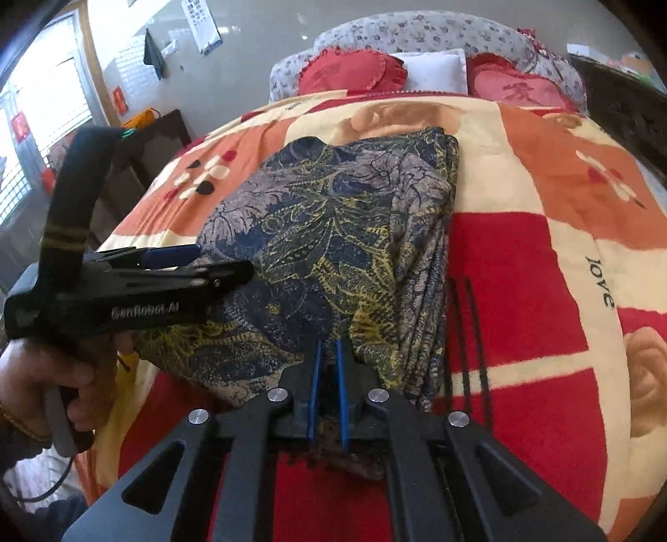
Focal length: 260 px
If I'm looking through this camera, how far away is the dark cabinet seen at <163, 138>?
1359 mm

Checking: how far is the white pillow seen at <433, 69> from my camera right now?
555 mm

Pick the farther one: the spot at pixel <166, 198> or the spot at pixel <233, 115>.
the spot at pixel <233, 115>

